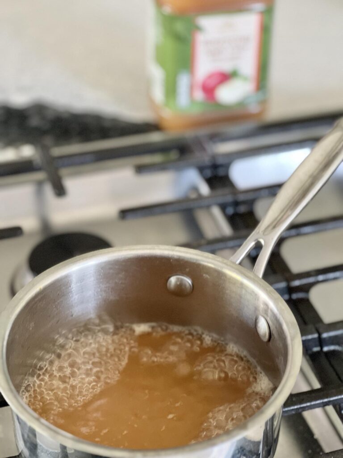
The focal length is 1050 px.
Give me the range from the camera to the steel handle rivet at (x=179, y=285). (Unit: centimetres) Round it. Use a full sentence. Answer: The depth of the steel handle rivet at (x=179, y=285) is 64 centimetres.
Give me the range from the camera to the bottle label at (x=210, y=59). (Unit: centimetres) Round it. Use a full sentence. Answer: The depth of the bottle label at (x=210, y=59) is 82 centimetres.
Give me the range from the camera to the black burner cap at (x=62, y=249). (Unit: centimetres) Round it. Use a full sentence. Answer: The depth of the black burner cap at (x=62, y=249) is 71 centimetres.
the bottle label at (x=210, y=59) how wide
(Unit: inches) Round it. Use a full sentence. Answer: Edge to edge, the bottle label at (x=210, y=59) spans 4 inches.
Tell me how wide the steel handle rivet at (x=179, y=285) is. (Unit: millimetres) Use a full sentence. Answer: The width across the steel handle rivet at (x=179, y=285) works out to 12 millimetres.
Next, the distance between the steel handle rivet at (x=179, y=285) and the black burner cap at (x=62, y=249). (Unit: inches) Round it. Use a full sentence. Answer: A string stretched from the steel handle rivet at (x=179, y=285) to the black burner cap at (x=62, y=249) would measure 4 inches.
